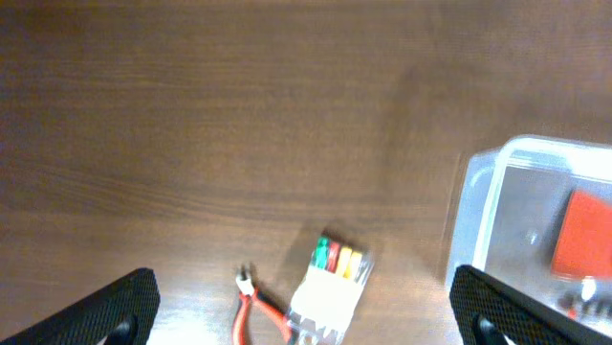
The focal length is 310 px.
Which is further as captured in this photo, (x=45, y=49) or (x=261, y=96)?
(x=45, y=49)

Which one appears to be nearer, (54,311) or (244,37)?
(244,37)

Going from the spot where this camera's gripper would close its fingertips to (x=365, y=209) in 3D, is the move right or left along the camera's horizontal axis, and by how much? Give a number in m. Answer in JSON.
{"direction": "right", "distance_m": 0.072}

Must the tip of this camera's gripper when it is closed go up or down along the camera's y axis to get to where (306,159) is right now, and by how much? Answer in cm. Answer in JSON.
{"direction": "up", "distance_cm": 5.0}

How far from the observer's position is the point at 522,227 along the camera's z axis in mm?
353

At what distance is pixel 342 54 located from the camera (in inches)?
14.82

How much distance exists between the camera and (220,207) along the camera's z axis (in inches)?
15.56

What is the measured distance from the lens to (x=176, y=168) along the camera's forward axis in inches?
15.83

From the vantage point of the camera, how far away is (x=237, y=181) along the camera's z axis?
39.2 centimetres

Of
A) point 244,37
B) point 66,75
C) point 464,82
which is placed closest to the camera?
point 464,82

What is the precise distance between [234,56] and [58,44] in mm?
253

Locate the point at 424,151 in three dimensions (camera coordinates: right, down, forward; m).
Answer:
(0.138, -0.025, 0.366)

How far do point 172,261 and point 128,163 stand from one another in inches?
5.58

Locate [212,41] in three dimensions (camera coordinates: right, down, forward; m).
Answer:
(-0.120, -0.168, 0.396)

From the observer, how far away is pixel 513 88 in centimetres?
35.4

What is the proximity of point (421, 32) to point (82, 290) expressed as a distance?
0.552 meters

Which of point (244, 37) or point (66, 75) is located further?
point (66, 75)

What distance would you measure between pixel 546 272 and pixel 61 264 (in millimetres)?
616

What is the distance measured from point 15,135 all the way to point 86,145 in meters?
0.110

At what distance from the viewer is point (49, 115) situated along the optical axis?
42.4cm

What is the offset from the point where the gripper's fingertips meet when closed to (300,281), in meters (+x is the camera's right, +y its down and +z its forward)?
(-0.006, 0.100, 0.288)

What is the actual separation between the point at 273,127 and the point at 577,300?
0.401 m

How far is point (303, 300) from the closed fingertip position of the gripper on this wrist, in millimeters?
280

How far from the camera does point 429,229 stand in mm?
365

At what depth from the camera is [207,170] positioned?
397mm

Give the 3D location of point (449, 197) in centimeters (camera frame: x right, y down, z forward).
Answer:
(16.8, 2.9, 36.3)

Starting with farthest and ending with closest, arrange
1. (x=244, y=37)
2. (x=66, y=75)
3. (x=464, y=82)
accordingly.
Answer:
(x=66, y=75) → (x=244, y=37) → (x=464, y=82)
